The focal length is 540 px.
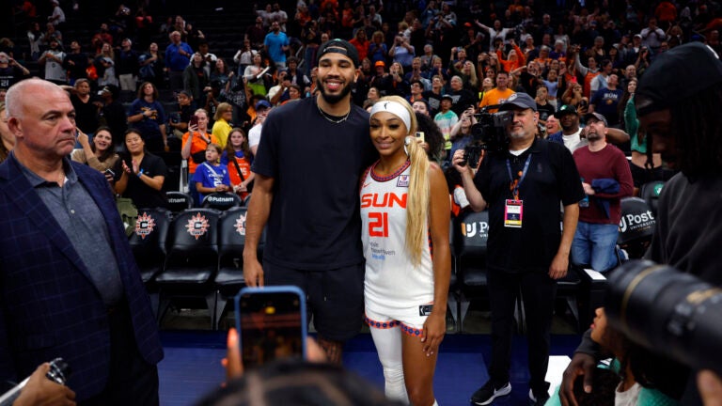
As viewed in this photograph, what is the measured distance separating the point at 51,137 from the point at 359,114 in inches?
51.3

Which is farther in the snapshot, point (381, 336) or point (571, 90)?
point (571, 90)

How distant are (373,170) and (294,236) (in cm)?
49

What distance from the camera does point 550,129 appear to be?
6.50 m

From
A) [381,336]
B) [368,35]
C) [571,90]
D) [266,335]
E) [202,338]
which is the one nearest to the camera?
[266,335]

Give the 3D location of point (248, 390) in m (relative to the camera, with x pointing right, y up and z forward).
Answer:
(-0.11, -0.18, 0.53)

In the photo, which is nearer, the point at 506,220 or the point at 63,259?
the point at 63,259

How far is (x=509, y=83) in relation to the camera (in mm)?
9219

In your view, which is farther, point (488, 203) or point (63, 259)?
point (488, 203)

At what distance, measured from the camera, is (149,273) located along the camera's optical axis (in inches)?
191

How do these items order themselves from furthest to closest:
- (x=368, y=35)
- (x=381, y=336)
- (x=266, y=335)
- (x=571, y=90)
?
1. (x=368, y=35)
2. (x=571, y=90)
3. (x=381, y=336)
4. (x=266, y=335)

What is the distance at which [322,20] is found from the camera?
46.1ft

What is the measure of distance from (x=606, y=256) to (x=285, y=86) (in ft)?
21.9

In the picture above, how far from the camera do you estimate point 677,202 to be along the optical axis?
1340mm

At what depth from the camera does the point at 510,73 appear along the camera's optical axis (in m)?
9.81

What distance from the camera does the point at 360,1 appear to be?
49.3 feet

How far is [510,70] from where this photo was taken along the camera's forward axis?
10922 millimetres

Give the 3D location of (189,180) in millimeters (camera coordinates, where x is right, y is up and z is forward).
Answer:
(-2347, 302, 7453)

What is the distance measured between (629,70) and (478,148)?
8386 millimetres

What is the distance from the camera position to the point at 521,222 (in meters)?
3.23

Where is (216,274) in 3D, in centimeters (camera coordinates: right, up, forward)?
(-127, -63, 481)

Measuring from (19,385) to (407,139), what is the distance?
178cm

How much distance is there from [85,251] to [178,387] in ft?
7.02
